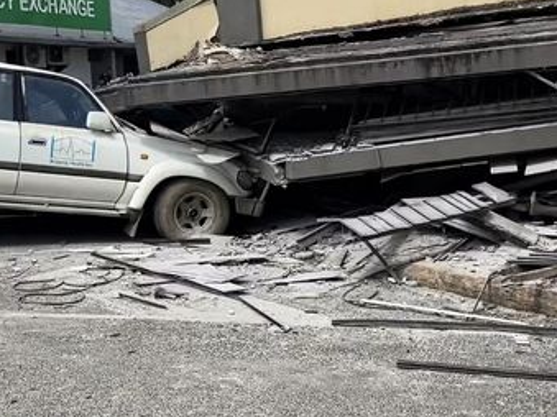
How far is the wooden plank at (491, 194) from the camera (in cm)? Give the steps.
Edges: (474, 184), (511, 202)
True size ≈ 36.8 cm
Apparent size = sqrt((511 - 474)^2 + (202 - 184)^2) = 41 px
Focal length ≈ 900 px
Distance from the camera = focal length * true size / apparent size = 900 * 36.8 / 41 = 807.8 cm
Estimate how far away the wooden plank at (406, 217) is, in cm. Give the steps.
Edges: (385, 211), (432, 220)
True size ≈ 40.6 cm
Apparent size = sqrt((432 - 385)^2 + (220 - 211)^2) = 48 px
Distance from the camera = focal length * true size / apparent size = 900 * 40.6 / 48 = 761.2 cm
